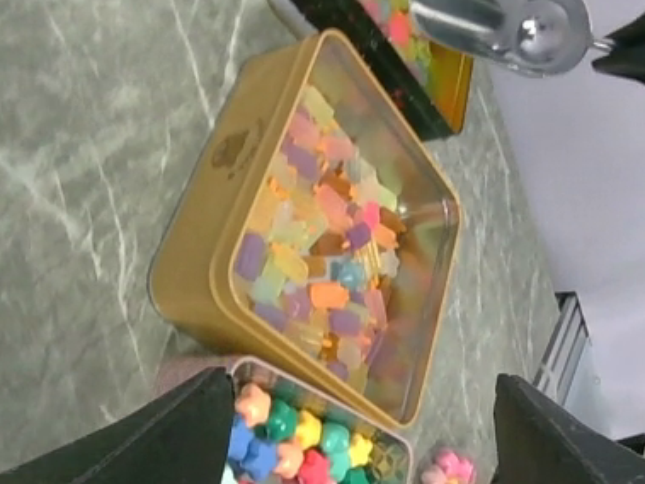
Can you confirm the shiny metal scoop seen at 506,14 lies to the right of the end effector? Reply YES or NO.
YES
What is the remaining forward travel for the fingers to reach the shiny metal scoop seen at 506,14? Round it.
Approx. 31 centimetres
